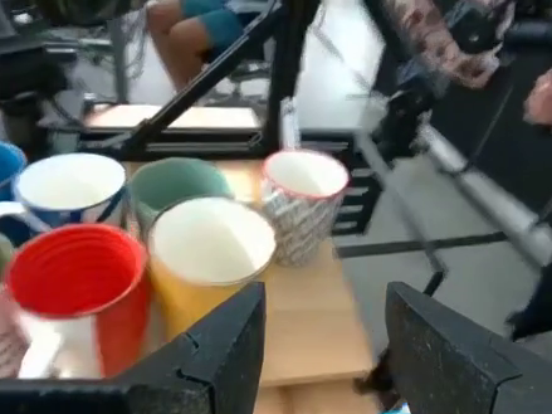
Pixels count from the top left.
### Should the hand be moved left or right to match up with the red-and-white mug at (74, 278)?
Left.

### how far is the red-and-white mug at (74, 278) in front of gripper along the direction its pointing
17.6 cm.

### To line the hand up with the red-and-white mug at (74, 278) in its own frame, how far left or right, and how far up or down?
Left by 17.5 cm and down by 8.2 cm.

